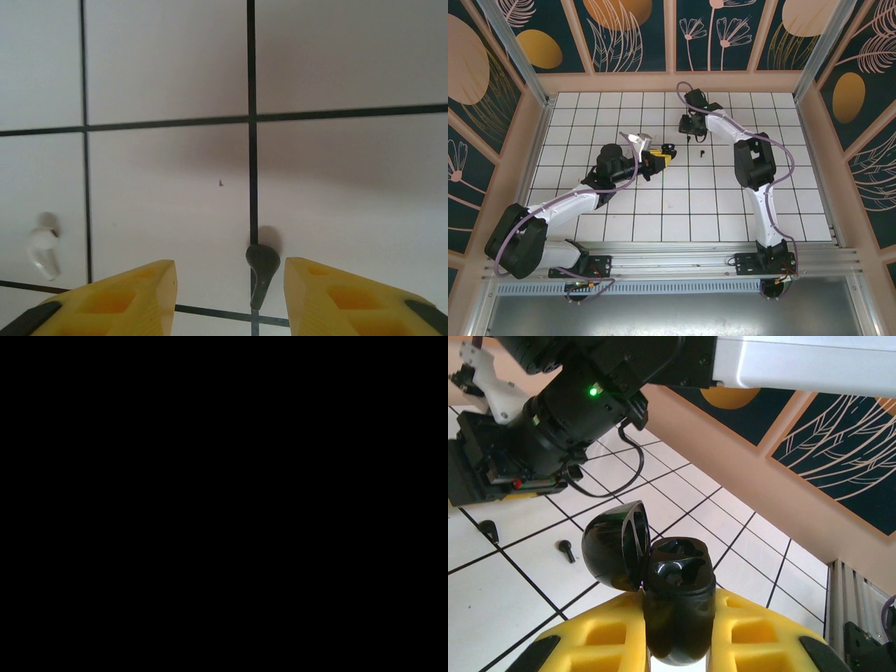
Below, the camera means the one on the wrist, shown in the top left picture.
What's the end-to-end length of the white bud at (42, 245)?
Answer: approximately 0.030 metres
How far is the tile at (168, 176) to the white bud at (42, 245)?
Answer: approximately 0.098 metres
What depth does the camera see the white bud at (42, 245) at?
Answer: approximately 0.172 metres
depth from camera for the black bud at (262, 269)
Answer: approximately 0.129 metres
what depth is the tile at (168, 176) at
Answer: approximately 0.149 metres
